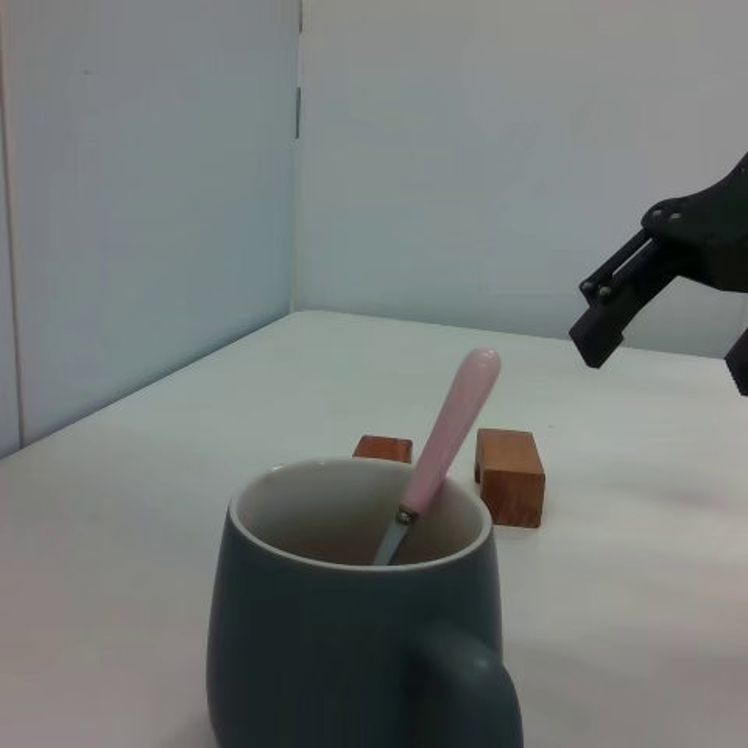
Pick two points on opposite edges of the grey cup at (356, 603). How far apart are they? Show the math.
Real size ~ 8.3 cm
Endpoints: (214, 603), (499, 603)
Apparent size = 499 - 214 = 285 px
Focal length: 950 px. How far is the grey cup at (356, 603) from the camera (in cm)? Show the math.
Depth = focal length * real size / apparent size = 950 * 8.3 / 285 = 27.7 cm
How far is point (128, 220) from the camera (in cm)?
61.8
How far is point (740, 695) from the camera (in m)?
0.35
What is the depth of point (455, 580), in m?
0.26
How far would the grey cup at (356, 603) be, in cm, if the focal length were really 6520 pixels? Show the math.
Depth = focal length * real size / apparent size = 6520 * 8.3 / 285 = 189.9 cm
